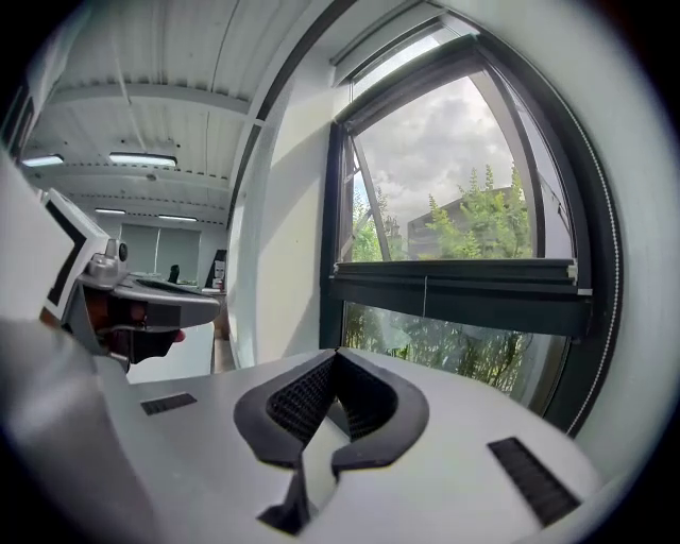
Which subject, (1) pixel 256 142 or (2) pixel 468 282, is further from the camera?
(1) pixel 256 142

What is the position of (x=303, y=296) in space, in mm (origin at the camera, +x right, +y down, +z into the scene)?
(-126, 99, 571)

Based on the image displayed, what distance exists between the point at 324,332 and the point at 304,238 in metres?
0.379

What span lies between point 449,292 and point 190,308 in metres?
0.416

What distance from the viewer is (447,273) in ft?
1.032

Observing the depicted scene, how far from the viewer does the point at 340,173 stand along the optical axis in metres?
0.620

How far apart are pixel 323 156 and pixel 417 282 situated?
0.635 metres

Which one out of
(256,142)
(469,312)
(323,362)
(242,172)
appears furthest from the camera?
(242,172)

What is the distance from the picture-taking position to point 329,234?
2.025ft

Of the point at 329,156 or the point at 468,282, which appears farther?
the point at 329,156

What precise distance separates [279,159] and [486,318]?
0.748 meters

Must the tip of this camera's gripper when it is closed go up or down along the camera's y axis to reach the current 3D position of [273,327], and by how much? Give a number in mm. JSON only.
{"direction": "down", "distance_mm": 139}

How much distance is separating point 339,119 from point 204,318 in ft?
3.068

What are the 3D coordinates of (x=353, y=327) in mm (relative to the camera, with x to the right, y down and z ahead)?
(68, 261, 699)

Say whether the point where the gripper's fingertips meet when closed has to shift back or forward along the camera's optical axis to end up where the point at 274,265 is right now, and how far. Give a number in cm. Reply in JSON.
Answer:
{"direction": "forward", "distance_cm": 39.3}

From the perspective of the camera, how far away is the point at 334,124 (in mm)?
640

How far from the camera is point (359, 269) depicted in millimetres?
519

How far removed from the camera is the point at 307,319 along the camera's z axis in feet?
1.913

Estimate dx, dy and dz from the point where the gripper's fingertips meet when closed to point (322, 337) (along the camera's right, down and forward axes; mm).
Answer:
(-57, 223, 521)

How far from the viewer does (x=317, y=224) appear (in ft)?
1.991

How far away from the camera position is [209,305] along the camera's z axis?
4.26 inches

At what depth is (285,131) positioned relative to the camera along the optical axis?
0.495 metres

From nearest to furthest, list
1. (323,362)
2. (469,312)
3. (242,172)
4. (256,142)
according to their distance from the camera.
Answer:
(323,362), (469,312), (256,142), (242,172)

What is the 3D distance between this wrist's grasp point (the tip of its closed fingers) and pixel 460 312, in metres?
0.329

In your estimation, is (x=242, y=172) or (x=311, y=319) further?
(x=242, y=172)

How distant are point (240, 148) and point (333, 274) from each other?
2.227m

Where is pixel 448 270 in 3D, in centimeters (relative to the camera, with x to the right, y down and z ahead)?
(24.2, 0.1, 31.2)
